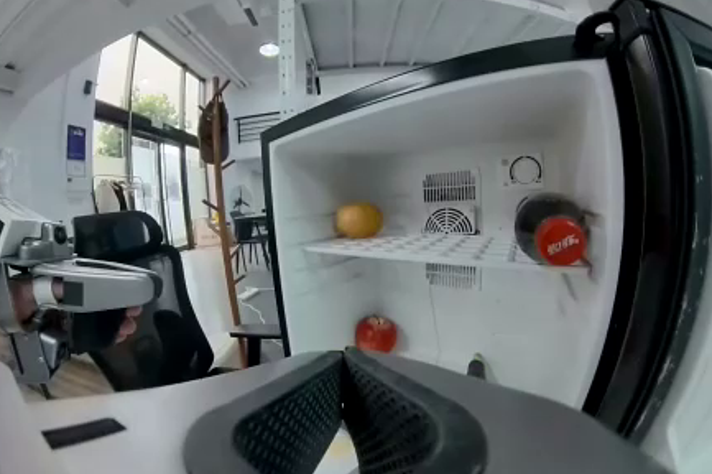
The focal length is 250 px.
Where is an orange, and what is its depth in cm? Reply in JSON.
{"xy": [356, 219], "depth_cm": 38.6}
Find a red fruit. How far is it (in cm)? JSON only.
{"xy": [377, 333], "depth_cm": 44.8}
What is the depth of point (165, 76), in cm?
389.6
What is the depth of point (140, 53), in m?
3.173
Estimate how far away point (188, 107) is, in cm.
472.2
